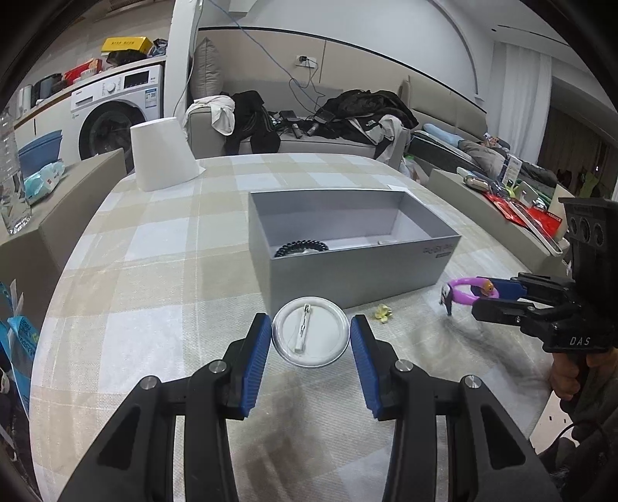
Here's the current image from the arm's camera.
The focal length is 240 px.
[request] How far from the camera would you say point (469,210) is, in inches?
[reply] 16.7 in
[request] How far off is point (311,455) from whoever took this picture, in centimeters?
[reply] 10.3 cm
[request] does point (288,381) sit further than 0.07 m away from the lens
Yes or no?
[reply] Yes
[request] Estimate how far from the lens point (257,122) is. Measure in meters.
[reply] 1.130 m
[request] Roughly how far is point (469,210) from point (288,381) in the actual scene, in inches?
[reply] 19.7 in
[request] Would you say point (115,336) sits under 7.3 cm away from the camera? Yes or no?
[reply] No
